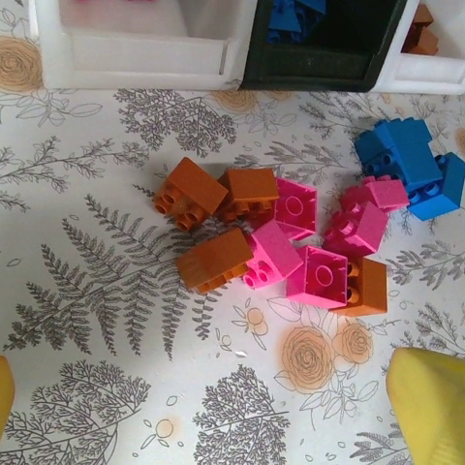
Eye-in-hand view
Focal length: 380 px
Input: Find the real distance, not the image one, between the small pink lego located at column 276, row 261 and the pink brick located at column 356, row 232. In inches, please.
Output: 2.6
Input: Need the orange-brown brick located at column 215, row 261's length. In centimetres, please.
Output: 4.1
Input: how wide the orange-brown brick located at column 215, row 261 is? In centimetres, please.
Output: 2.4
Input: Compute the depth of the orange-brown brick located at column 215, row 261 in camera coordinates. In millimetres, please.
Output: 198
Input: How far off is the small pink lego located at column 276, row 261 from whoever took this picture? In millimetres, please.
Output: 211
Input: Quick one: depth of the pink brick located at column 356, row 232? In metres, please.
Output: 0.239
